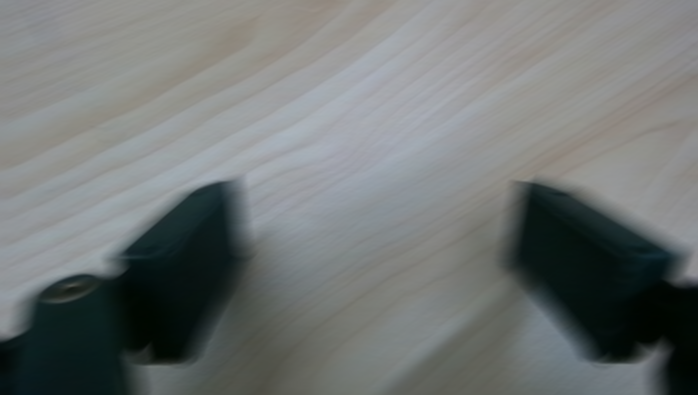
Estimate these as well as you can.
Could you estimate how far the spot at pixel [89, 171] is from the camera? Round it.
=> ~11 cm
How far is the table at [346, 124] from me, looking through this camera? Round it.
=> ~12 cm
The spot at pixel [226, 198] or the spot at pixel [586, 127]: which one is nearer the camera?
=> the spot at pixel [226, 198]
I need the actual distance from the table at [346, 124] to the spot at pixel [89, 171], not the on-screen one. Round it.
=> ~8 cm
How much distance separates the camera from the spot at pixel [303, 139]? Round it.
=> ~12 cm
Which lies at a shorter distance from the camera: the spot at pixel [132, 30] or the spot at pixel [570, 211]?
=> the spot at pixel [570, 211]
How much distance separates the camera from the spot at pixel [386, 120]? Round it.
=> ~12 cm
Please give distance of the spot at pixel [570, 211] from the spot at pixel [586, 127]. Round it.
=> ~7 cm
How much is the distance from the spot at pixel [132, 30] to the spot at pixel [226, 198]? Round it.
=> ~11 cm
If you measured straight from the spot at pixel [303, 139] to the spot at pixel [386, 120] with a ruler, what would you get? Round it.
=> ~3 cm
